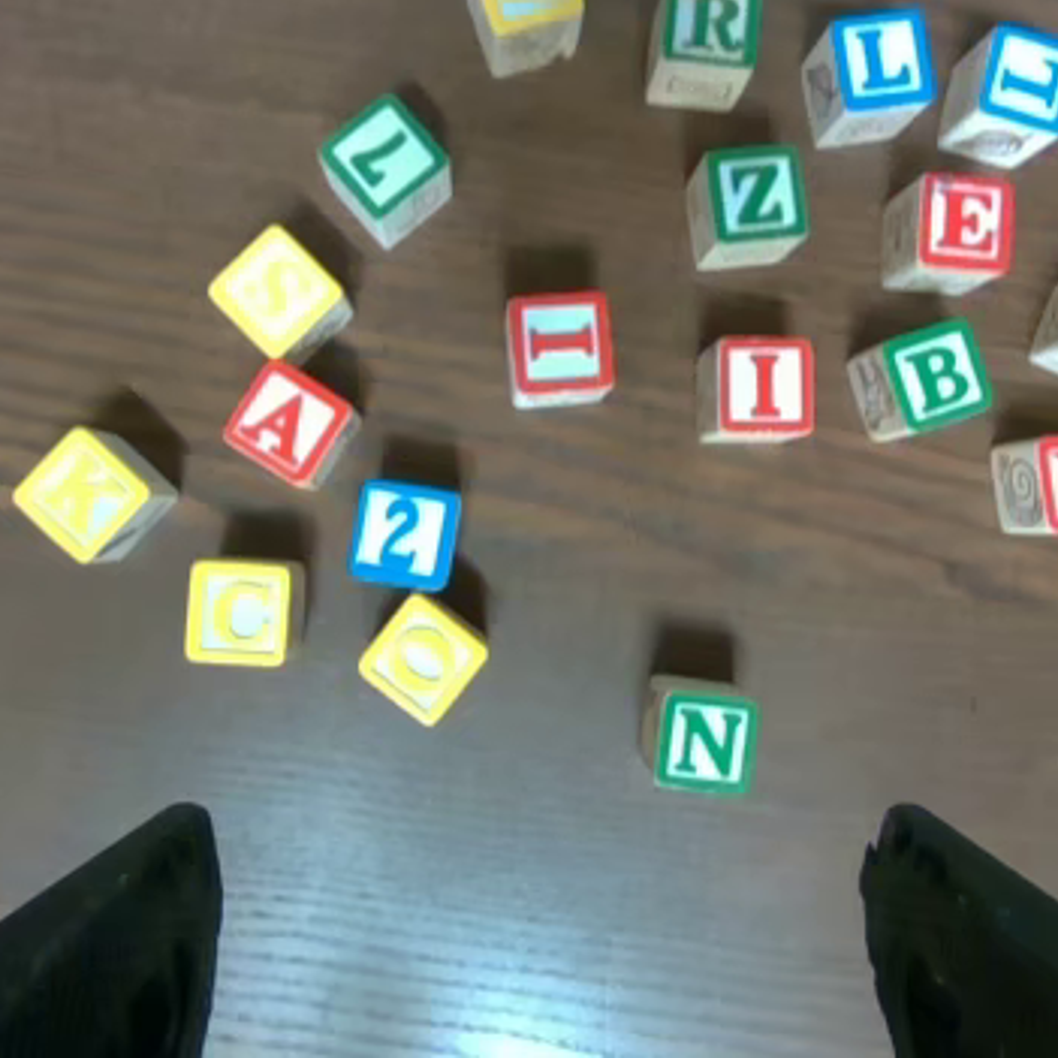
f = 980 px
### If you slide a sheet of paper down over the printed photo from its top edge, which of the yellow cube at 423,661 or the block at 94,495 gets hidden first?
the block

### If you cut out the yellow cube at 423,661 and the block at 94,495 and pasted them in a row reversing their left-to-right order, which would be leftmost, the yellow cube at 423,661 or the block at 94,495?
the yellow cube

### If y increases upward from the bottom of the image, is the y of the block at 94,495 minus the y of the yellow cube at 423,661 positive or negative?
positive

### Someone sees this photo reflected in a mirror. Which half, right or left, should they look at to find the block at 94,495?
right

